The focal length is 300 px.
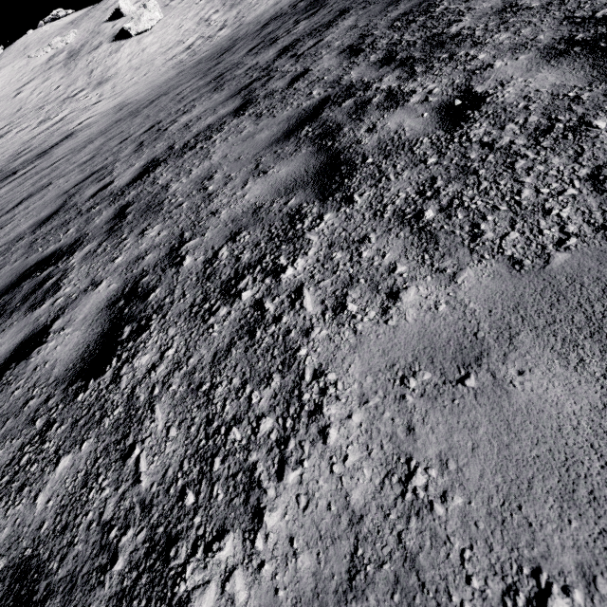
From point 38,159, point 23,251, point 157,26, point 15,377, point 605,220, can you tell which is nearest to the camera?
point 605,220

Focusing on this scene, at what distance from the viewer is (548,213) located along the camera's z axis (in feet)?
4.80

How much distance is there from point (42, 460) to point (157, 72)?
94.7ft

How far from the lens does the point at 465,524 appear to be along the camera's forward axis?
86 centimetres

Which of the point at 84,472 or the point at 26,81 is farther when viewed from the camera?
the point at 26,81

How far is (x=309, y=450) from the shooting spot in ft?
3.76

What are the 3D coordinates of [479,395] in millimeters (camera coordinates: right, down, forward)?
(614, 323, 1059)

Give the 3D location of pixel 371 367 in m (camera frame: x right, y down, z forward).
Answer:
(0.29, 0.27, 1.28)

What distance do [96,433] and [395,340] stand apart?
63.3 inches

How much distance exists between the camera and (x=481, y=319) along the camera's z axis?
1239mm

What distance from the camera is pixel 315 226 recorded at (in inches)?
83.7

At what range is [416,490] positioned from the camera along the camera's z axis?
3.11 ft

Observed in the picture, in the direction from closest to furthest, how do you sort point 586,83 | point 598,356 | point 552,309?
point 598,356, point 552,309, point 586,83

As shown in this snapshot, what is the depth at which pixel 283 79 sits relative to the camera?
19.2 ft

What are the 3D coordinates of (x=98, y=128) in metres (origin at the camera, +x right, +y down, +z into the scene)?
(-9.37, -7.99, 13.85)

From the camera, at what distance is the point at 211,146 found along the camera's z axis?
15.0 feet

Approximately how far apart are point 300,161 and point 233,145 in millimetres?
1708

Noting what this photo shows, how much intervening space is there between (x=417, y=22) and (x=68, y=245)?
6.19 metres

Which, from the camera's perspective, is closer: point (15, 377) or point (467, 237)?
point (467, 237)

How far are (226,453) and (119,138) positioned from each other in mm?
10913

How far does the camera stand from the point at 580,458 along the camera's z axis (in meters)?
0.86

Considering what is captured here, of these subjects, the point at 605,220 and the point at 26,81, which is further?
the point at 26,81

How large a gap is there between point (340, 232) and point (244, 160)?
2239 mm
